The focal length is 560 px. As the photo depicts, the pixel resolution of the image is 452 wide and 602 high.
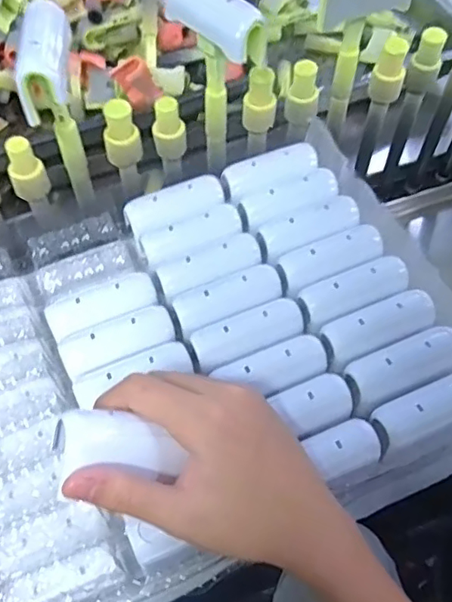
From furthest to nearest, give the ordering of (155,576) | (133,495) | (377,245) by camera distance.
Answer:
(377,245) > (155,576) > (133,495)

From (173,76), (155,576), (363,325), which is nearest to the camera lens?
(155,576)

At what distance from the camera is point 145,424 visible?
0.269 metres

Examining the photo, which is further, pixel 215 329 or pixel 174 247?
pixel 174 247

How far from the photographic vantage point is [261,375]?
0.349 meters

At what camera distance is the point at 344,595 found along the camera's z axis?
269 mm

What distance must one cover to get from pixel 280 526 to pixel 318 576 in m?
0.033

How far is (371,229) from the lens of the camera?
420 millimetres

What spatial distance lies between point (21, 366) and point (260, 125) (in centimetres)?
27.6

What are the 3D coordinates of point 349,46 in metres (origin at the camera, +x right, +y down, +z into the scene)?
(0.094, -0.193, 0.468)

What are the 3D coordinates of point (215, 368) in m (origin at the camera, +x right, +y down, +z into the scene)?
(-0.007, 0.044, 0.358)

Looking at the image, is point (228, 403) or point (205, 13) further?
point (205, 13)

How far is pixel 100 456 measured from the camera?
10.14 inches

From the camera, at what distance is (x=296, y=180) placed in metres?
0.444

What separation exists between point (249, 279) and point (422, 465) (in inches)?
6.89

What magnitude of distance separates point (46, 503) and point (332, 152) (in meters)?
0.342

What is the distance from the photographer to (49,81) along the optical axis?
1.151ft

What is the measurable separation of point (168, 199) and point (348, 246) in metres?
0.136

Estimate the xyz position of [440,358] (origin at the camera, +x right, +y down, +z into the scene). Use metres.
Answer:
(0.136, 0.038, 0.361)

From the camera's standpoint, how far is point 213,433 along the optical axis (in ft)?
0.850

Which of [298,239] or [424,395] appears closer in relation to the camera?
[424,395]

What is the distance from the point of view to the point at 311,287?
394mm

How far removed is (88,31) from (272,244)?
0.393 meters
